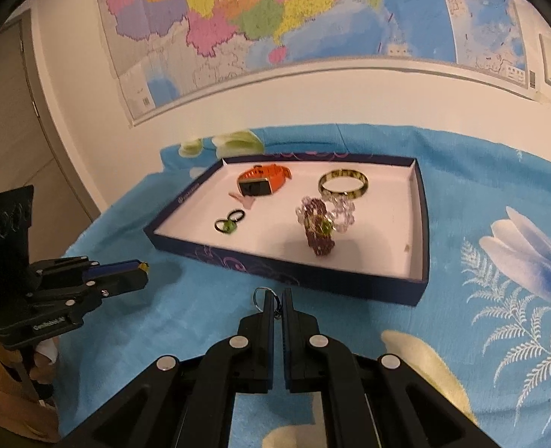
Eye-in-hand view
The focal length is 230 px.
Operator: What distance separates point (264, 364) from point (149, 157)?
A. 1114 mm B. 727 mm C. 475 mm D. 310 mm
Robot: B
Operator: Is point (343, 255) more in the foreground than point (264, 364)?
A. No B. Yes
Robot: A
Operator: how far away is point (423, 334) from the camera in this shot
A. 121 mm B. 170 mm C. 86 mm
Robot: A
Operator: Tell me the distance from the viewpoint to point (254, 276).
A. 390 mm B. 199 mm C. 762 mm
Robot: B
Operator: What is the distance between point (423, 334) and point (343, 255), measured point to point?
A. 146 mm B. 96 mm C. 63 mm D. 42 mm
Robot: B
Operator: How far back from the lens is point (384, 155)?
A. 256 mm B. 416 mm C. 158 mm
Robot: A
Operator: What is the depth value of point (229, 107)?
A. 281 mm B. 410 mm
Robot: B
